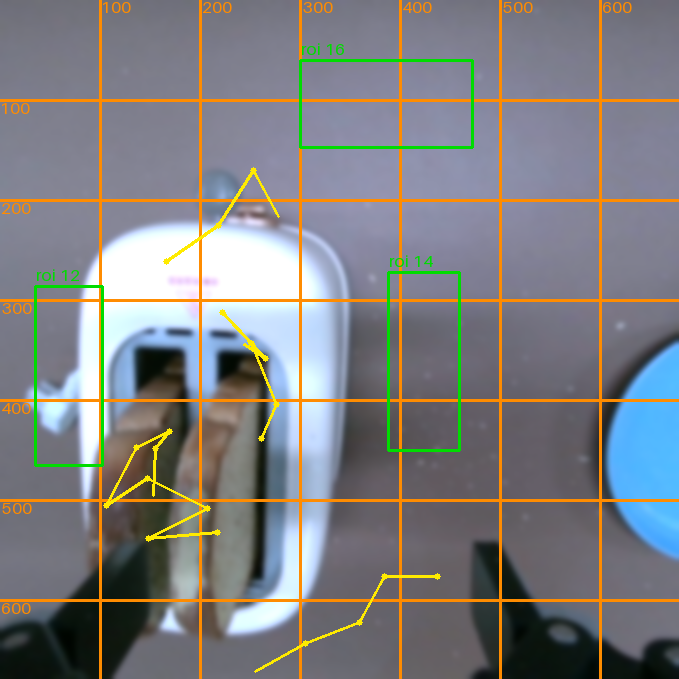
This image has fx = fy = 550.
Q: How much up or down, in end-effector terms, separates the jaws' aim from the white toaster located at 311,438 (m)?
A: up: 0.006
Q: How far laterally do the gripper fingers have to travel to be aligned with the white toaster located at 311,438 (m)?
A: left: 0.008
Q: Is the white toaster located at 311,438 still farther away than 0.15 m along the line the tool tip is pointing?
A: no
